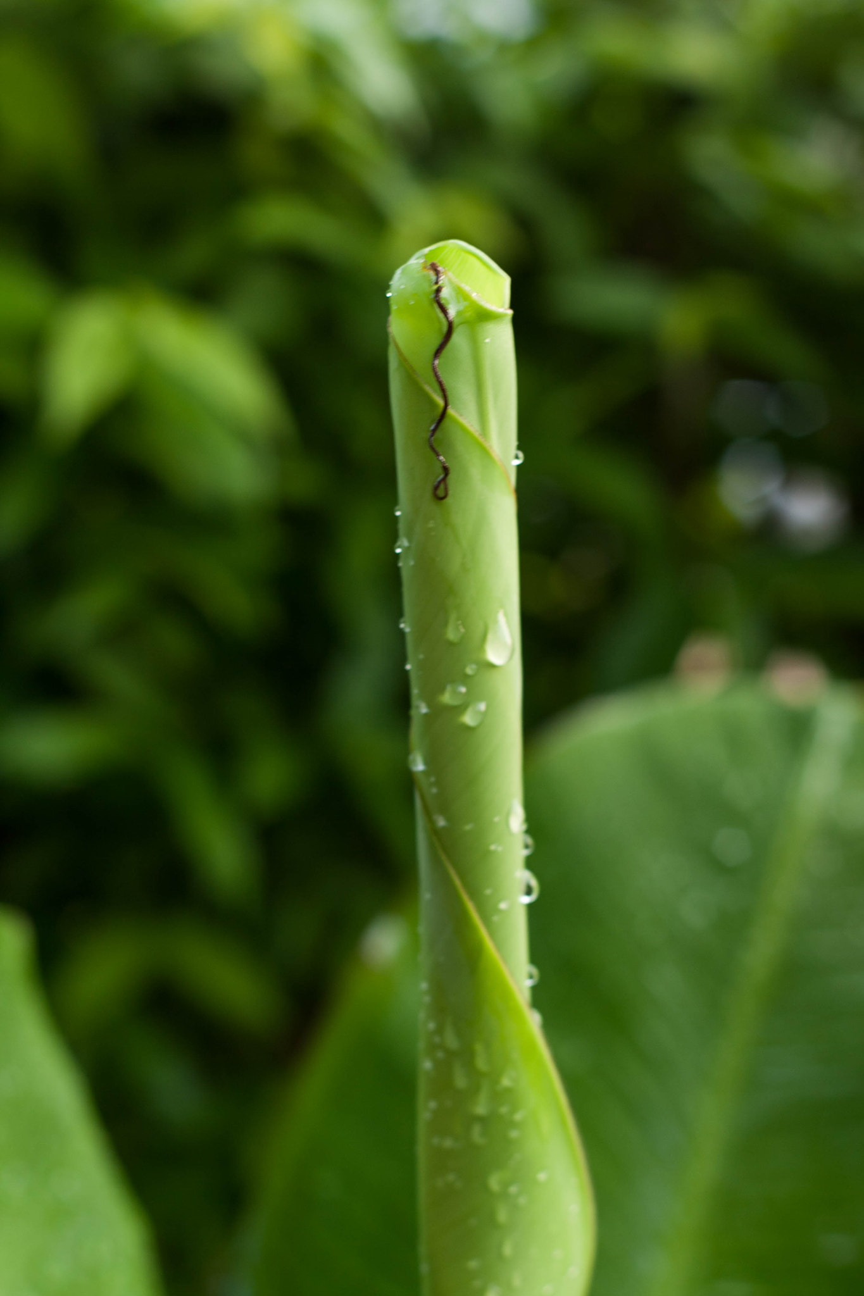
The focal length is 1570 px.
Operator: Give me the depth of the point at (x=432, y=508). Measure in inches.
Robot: about 13.3 inches
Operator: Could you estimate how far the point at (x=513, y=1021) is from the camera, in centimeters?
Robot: about 35.7 centimeters
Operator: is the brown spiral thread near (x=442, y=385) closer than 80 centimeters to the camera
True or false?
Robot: true
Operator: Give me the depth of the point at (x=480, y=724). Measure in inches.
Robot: about 13.7 inches
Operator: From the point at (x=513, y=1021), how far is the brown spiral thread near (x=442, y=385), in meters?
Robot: about 0.143 meters
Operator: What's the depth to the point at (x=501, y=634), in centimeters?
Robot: about 34.5 centimeters
